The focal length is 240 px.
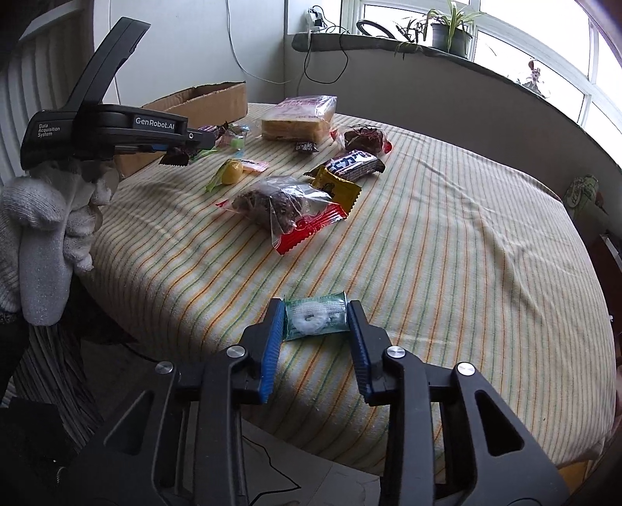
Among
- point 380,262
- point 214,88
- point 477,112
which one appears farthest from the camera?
point 477,112

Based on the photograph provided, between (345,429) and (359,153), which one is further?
(359,153)

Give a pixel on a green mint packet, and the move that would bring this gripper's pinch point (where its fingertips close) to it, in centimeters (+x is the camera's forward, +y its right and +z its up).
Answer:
[316,319], offset (-1.3, 0.1, 0.0)

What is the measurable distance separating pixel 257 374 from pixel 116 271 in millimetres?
152

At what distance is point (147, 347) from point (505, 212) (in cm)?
37.2

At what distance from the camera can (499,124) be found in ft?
1.604

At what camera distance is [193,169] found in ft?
0.763

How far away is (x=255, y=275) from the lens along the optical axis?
0.468ft

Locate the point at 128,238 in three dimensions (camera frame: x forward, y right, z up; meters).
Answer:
(0.158, -0.154, 0.007)

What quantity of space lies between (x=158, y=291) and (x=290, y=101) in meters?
0.305

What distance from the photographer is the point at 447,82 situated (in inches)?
19.70

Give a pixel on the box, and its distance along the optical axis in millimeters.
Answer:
(210, 101), 284 millimeters

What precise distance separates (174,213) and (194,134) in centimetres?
7.0

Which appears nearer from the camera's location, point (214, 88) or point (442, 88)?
point (214, 88)

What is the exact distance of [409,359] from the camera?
0.231 feet

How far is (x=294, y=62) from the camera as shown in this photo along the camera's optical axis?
0.664 m

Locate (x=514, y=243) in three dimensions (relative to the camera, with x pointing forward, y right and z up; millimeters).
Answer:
(169, 194, 3)

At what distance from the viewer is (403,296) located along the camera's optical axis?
13.4 centimetres

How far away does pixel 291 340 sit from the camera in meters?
0.115
